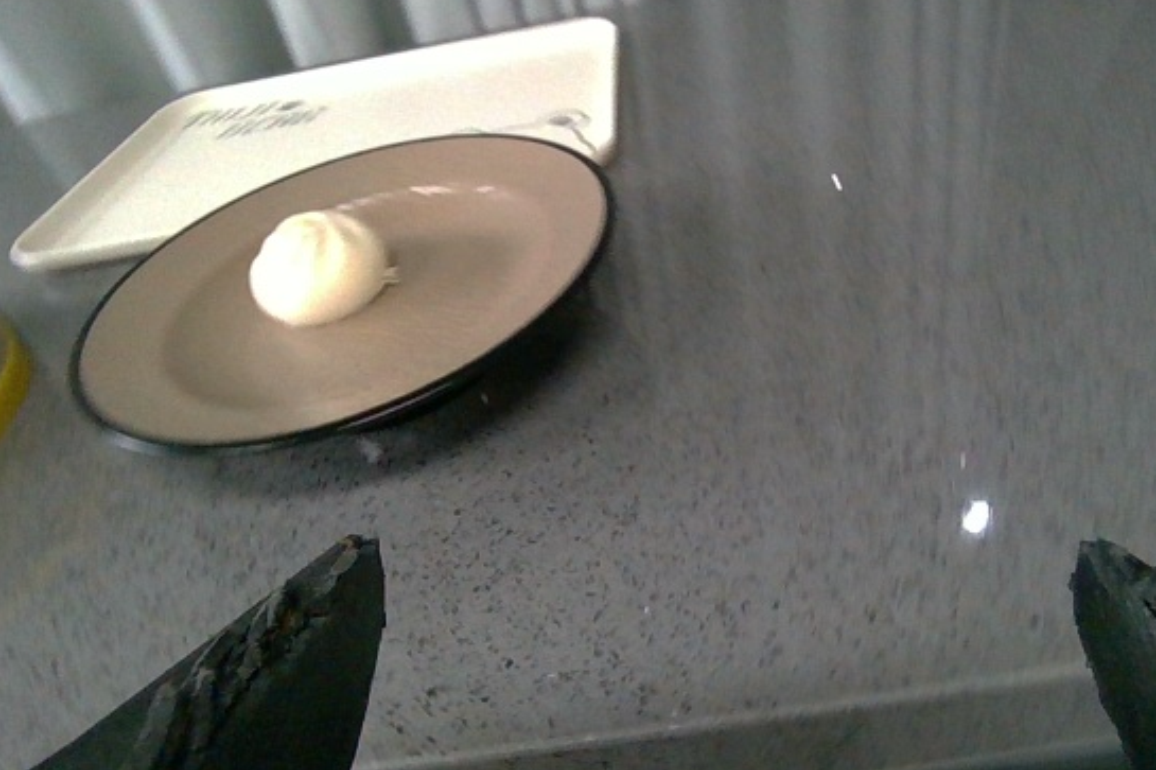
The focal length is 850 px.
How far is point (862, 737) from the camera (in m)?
0.219
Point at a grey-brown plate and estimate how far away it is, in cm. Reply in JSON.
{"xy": [474, 259], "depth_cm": 38.3}
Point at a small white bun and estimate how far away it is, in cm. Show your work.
Pixel: (319, 268)
Endpoints: (252, 296), (380, 239)
Span in the image = √((380 − 252)² + (296 − 239)²) = 140 px
Real span ≈ 5.8 cm
Distance = focal length × real span / span in the image = 850 × 5.8 / 140 = 35.2 cm
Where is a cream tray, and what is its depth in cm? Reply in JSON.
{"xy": [389, 107], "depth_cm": 62.2}
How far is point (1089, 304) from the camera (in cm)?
32.0
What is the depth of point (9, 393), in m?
0.398
